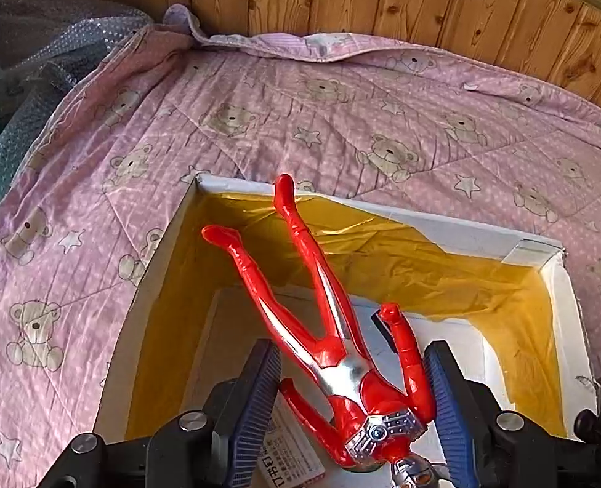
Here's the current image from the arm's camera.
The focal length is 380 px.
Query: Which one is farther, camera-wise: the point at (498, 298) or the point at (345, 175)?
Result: the point at (345, 175)
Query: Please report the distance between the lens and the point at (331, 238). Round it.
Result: 9 inches
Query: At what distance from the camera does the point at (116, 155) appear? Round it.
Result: 15 inches
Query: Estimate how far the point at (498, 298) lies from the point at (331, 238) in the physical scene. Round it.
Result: 5 inches
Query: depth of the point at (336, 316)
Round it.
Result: 4 inches
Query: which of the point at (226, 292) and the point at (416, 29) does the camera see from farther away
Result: the point at (416, 29)
